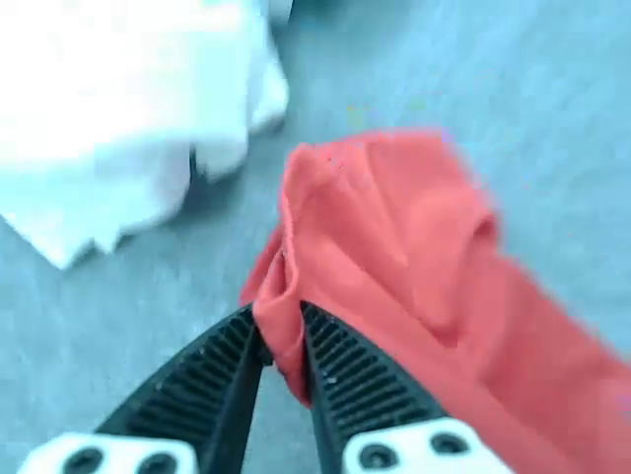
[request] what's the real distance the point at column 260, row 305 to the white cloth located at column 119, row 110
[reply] It's about 99 mm.
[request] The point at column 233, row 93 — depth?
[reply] The point at column 233, row 93 sits about 184 mm away.
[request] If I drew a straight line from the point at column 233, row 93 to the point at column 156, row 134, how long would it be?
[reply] Close to 37 mm.
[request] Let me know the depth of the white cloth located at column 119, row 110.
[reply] I'd say 168 mm.
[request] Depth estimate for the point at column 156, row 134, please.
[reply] Its depth is about 169 mm.
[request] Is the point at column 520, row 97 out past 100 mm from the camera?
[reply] Yes
